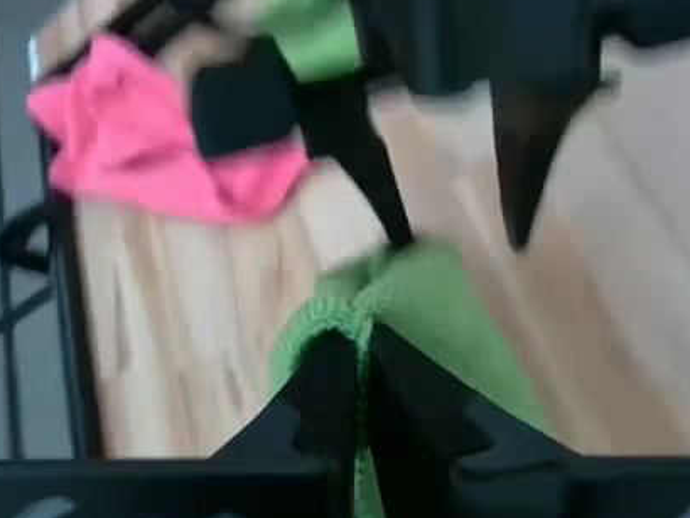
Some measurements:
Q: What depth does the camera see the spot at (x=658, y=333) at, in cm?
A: Close to 29.6 cm.
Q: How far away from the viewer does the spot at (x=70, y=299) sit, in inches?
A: Approximately 19.8 in.
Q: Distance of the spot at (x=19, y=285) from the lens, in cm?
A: That's 200.8 cm.
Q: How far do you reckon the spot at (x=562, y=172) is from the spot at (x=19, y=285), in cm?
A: 217.6 cm
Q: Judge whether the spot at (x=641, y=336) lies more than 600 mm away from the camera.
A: no
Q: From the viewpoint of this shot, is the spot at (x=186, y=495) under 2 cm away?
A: no
